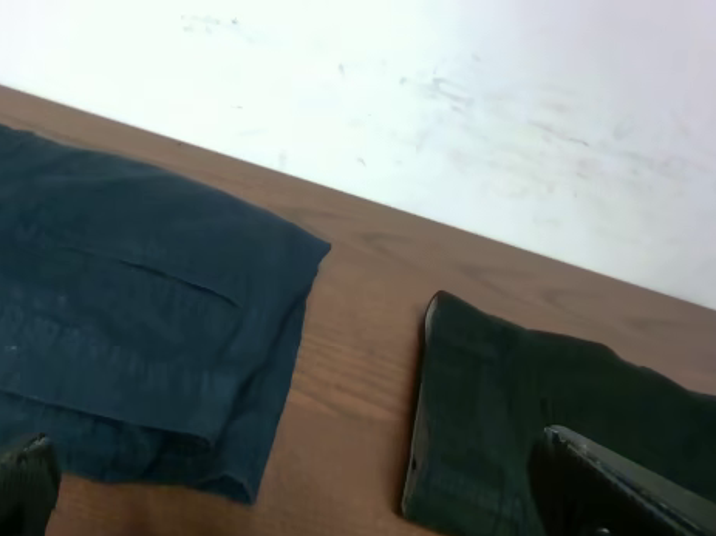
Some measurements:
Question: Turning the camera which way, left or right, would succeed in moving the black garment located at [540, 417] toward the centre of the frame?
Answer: right

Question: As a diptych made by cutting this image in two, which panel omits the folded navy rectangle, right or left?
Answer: right

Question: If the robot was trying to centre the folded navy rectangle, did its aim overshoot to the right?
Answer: yes

